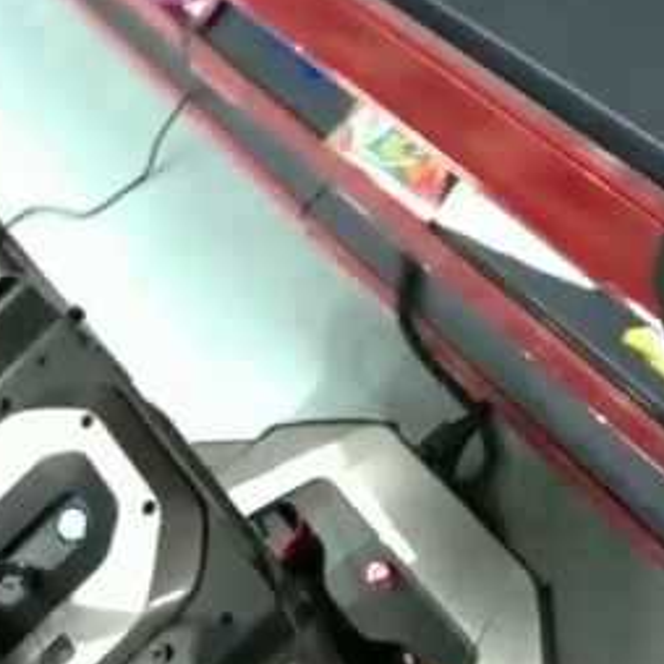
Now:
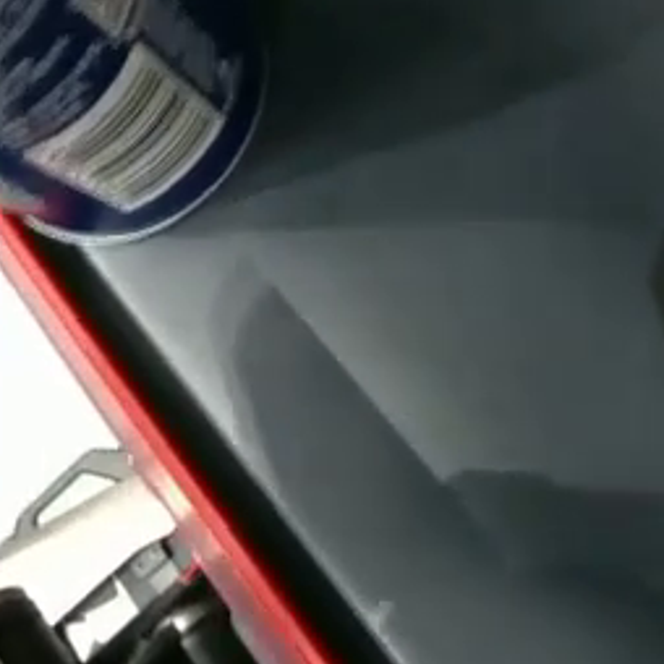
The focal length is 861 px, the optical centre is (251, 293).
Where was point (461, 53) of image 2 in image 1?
out of view
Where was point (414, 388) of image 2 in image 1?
out of view
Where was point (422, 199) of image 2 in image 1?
out of view
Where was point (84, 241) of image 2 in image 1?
out of view
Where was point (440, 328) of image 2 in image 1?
out of view
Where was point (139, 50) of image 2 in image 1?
out of view
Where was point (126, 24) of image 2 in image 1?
out of view
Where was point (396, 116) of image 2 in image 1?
out of view
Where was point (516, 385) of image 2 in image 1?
out of view
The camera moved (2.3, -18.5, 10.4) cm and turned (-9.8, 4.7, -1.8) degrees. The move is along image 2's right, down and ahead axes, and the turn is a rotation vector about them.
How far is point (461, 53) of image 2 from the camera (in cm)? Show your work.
Same point in image 1: out of view, so can't triangulate
Depth ≈ 15.3 cm
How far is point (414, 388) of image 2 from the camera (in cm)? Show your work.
Same point in image 1: out of view, so can't triangulate
Depth ≈ 14.5 cm
